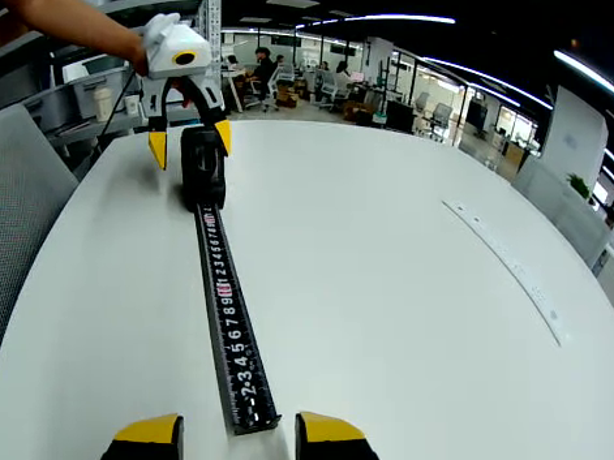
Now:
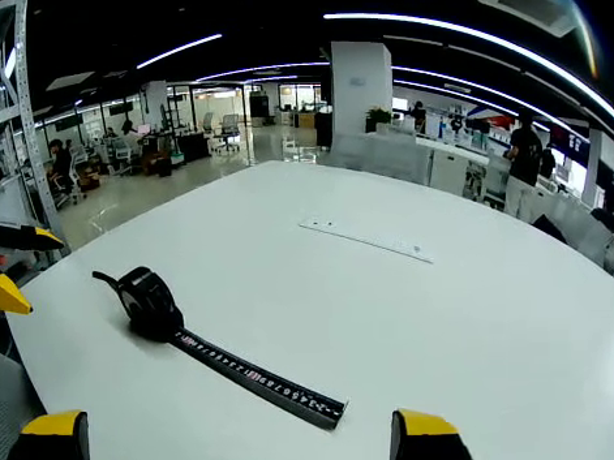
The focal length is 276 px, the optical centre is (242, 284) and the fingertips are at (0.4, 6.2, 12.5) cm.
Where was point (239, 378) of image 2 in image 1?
[209, 285]
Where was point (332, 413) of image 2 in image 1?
[255, 417]
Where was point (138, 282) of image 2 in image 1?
[200, 149]
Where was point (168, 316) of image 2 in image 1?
[206, 185]
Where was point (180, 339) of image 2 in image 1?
[203, 214]
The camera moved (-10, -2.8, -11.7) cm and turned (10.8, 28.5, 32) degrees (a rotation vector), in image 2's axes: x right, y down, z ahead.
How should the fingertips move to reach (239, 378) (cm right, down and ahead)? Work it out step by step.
Same point in image 1: (209, 285)
Lens distortion: small
Corrected for the turn = (209, 285) rotated by (-10.8, -28.5, -32) degrees = (76, 408)
Shift in x = 76 - 239 = -163 px
Pixels from centre = 76 - 242 = -166 px
Depth = (focal length · move right - pixels from centre · move ahead) / shift = (276 · (-10) - (-166) · (-11.7)) / (-163) = (-2760 - 1942.2) / (-163) = -4702.2 / (-163) = 28.8 cm
Right of the camera ≈ -0.4 cm
Down from the camera ≈ 10.2 cm
From the fingertips = (right, down, depth) - fingertips = (-0.4, 10.2, 28.8) - (0.4, 6.2, 12.5) = (-0.8, 4.0, 16.3) cm
Between the fingers? no
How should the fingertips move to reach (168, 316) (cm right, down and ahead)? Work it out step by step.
Same point in image 1: (206, 185)
Lens distortion: small
Corrected for the turn = (206, 185) rotated by (-10.8, -28.5, -32) degrees = (7, 305)
Shift in x = 7 - 168 = -161 px
Pixels from centre = 7 - 242 = -235 px
Depth = (focal length · move right - pixels from centre · move ahead) / shift = (276 · (-10) - (-235) · (-11.7)) / (-161) = (-2760 - 2749.5) / (-161) = -5509.5 / (-161) = 34.2 cm
Right of the camera ≈ -9.4 cm
Down from the camera ≈ 4.0 cm
From the fingertips = (right, down, depth) - fingertips = (-9.4, 4.0, 34.2) - (0.4, 6.2, 12.5) = (-9.8, -2.2, 21.7) cm
Between the fingers? no
